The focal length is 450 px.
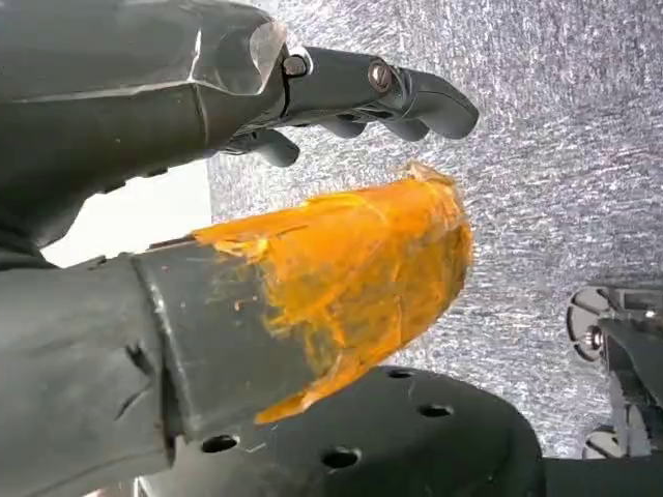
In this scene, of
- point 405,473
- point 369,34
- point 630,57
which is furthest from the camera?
point 369,34

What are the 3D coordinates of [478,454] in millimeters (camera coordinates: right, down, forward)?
(33, 47, 99)

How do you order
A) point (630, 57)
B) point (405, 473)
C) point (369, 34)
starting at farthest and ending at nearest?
point (369, 34) → point (630, 57) → point (405, 473)

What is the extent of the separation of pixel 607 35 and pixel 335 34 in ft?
1.578

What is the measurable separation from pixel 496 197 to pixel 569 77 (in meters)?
0.171

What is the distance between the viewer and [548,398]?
58.2 cm

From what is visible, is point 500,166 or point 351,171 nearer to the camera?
point 500,166

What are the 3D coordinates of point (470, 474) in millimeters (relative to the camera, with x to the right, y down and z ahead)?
(30, 48, 92)

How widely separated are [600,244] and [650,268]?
0.188ft

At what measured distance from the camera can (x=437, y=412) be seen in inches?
4.63

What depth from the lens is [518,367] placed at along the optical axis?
61.1 centimetres

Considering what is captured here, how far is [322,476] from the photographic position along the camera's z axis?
92 millimetres

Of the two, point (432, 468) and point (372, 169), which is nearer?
point (432, 468)

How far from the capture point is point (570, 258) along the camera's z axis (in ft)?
1.766

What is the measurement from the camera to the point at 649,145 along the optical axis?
46.2 centimetres

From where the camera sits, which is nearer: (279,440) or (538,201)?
(279,440)

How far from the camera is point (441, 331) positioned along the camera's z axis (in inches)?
27.89

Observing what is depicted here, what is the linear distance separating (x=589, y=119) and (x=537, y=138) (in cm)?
6.5

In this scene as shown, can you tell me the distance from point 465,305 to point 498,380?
11.8 cm

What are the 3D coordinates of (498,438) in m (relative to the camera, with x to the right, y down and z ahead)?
(0.040, 0.046, 0.105)

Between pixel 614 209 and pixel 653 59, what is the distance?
16.2 cm

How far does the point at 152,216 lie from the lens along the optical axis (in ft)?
3.813

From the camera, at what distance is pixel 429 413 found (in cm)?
11.8
